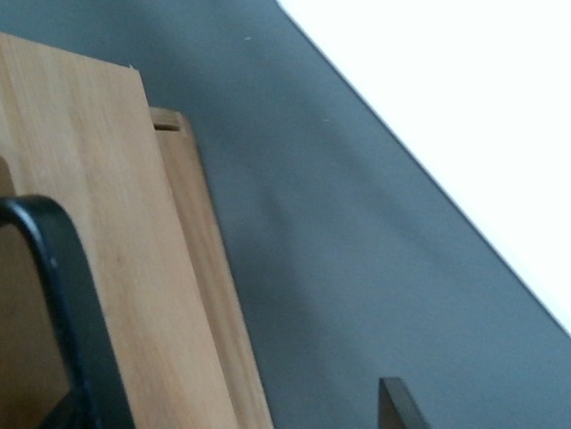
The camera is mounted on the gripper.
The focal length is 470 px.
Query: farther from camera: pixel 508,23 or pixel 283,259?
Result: Pixel 283,259
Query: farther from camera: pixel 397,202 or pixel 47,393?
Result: Pixel 397,202
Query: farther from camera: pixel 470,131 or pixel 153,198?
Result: Pixel 470,131
